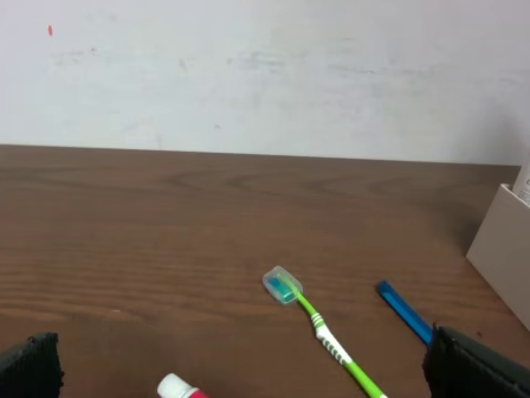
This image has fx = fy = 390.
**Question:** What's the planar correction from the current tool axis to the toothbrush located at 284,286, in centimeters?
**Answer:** right: 4.4 centimeters, down: 13.6 centimeters

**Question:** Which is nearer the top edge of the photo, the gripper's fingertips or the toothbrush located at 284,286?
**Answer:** the toothbrush located at 284,286

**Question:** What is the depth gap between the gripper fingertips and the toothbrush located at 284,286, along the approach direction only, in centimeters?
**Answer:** 20.9 centimeters

